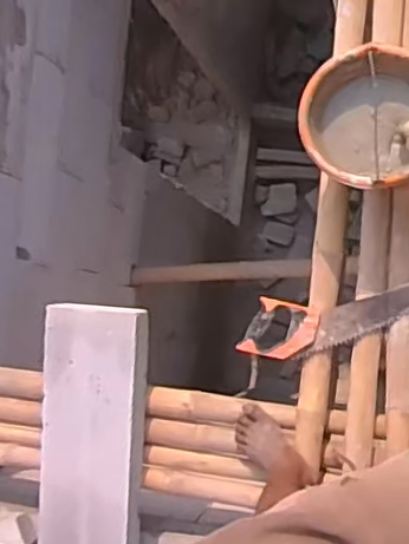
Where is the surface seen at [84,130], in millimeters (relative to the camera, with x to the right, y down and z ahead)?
(-360, -427, 2309)

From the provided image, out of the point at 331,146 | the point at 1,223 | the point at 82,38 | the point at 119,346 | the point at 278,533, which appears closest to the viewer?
the point at 278,533

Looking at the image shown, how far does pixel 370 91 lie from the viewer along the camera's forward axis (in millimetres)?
1299

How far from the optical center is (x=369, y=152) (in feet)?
4.228

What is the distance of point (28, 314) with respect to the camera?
2.218 meters

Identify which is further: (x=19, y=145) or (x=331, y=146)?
(x=19, y=145)

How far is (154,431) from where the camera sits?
5.083 feet

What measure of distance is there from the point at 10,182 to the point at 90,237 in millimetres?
495

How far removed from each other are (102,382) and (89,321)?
12.6 centimetres

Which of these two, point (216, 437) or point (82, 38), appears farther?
point (82, 38)

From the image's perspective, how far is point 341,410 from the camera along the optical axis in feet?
4.903

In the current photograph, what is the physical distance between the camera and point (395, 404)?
1.368 m

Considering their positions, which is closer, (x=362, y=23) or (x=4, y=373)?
(x=362, y=23)

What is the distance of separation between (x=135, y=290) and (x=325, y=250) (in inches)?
61.52

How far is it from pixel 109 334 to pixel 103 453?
24.0 cm

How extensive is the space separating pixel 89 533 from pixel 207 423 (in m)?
0.326

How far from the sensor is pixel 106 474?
4.878ft

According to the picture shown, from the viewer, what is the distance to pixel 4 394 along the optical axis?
5.603 feet

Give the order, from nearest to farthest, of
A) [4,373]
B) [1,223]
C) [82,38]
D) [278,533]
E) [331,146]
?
1. [278,533]
2. [331,146]
3. [4,373]
4. [1,223]
5. [82,38]

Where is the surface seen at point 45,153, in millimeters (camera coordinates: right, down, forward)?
(-444, -330, 2151)

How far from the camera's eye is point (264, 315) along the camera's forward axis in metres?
1.422

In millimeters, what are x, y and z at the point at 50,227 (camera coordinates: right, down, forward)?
(-452, -130, 2238)

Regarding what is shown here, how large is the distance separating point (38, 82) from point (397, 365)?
4.208ft
